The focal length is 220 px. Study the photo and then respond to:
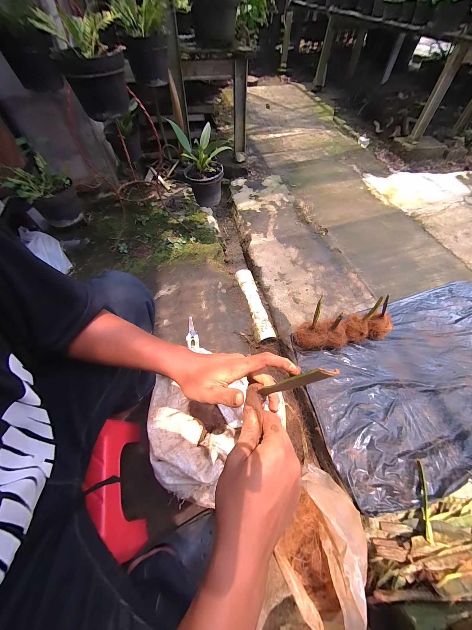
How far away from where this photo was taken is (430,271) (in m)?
1.060

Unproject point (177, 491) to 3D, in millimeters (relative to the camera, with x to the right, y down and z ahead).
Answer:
(-139, 414, 529)

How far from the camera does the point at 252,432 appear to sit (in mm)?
266

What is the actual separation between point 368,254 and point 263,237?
0.532 metres

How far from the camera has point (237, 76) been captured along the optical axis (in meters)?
1.298

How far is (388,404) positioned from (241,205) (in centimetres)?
124.5

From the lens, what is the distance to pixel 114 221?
1.259 meters

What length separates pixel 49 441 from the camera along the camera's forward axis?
0.951 ft

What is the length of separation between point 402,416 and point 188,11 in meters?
2.080

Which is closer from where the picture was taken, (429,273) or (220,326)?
(220,326)

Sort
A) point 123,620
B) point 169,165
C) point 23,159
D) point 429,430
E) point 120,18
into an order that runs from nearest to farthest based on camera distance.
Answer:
point 123,620 < point 429,430 < point 120,18 < point 23,159 < point 169,165

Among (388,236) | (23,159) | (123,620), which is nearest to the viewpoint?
(123,620)

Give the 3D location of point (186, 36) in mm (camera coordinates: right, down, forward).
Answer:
(-278, -1559, 1256)

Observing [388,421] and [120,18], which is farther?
[120,18]

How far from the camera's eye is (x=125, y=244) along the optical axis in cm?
114.8

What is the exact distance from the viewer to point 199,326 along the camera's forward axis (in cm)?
93.6

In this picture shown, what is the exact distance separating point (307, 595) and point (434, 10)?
9.039 feet

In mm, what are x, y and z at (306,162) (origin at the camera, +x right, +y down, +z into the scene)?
(531, -1149, 1697)

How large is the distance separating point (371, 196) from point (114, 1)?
1.476 meters

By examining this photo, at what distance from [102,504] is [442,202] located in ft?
6.727

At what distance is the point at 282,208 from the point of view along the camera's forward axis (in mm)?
1360

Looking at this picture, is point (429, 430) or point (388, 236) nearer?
point (429, 430)

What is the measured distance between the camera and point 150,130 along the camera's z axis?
1453mm
